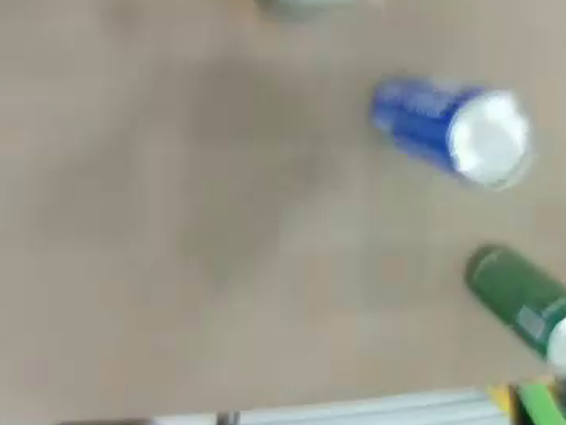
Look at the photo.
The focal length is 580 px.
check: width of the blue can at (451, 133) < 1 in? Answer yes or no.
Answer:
no
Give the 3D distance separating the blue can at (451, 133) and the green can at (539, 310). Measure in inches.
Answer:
6.2
